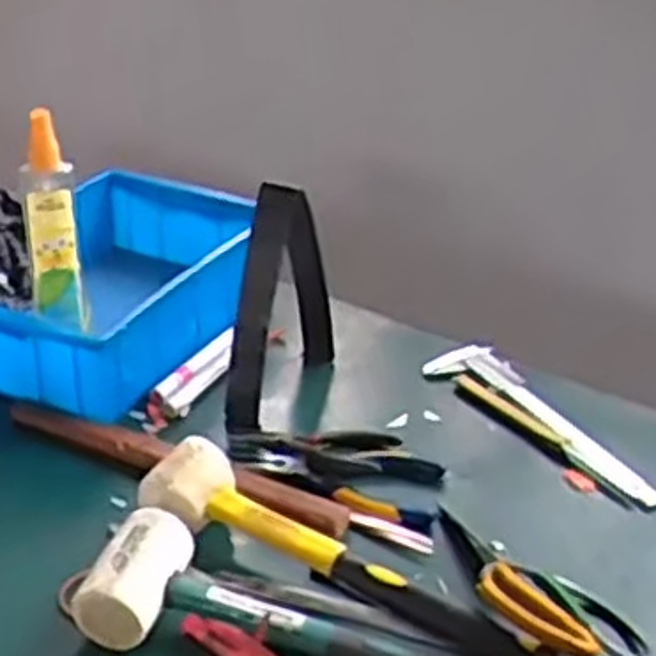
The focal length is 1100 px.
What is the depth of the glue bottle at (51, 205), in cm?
84.9
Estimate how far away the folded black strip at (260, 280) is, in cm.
86.7
